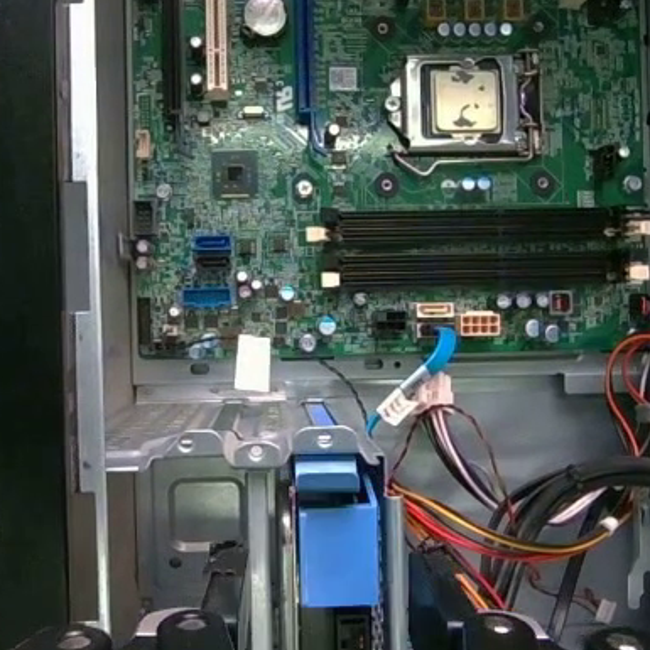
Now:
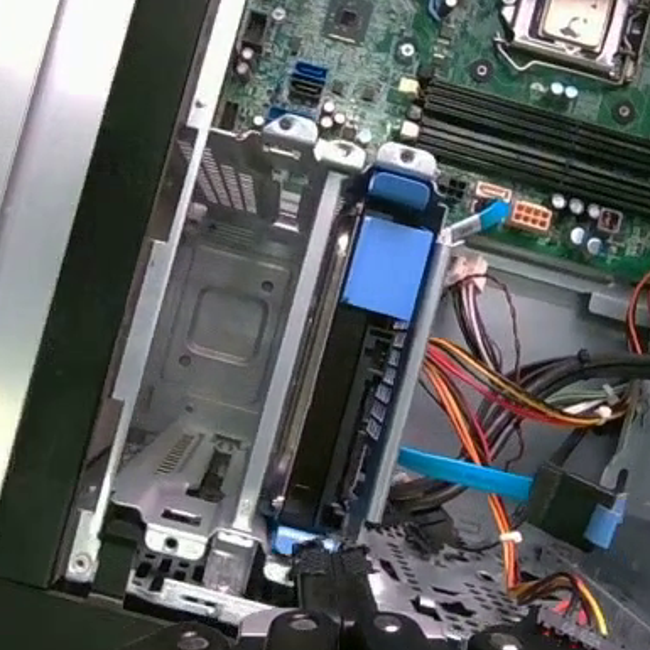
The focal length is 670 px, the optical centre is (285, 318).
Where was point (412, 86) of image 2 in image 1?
[320, 234]
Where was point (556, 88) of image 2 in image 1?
[467, 183]
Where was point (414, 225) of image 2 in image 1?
[354, 501]
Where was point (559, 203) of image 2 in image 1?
[505, 303]
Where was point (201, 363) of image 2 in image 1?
[193, 559]
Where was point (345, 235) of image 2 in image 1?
[285, 520]
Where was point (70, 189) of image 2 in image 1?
hidden
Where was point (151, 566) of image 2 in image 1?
out of view
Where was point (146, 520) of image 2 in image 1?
out of view
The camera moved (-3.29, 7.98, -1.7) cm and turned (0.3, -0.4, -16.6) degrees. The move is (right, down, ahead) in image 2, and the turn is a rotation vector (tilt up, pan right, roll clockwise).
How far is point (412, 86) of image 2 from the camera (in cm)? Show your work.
Match in image 1: (320, 234)
Lens distortion: small
Without the rotation = (320, 234) rotated by (-0.3, 0.4, 16.6) degrees = (347, 252)
Disparity in y = 252 - 86 = 166 px
Pixels from centre = 252 - 318 = -66 px
Depth = (focal length × move down - pixels from centre × move ahead) / disparity = (670 × 7.98 - (-66) × (-1.7)) / 166 = (5346.6 - 112.2) / 166 = 5234.4 / 166 = 31.5 cm
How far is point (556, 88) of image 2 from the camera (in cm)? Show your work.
Match in image 1: (467, 183)
Lens distortion: small
Without the rotation = (467, 183) rotated by (-0.3, 0.4, 16.6) degrees = (502, 245)
Disparity in y = 245 - 88 = 157 px
Pixels from centre = 245 - 318 = -73 px
Depth = (focal length × move down - pixels from centre × move ahead) / disparity = (670 × 7.98 - (-73) × (-1.7)) / 157 = (5346.6 - 124.1) / 157 = 5222.5 / 157 = 33.3 cm
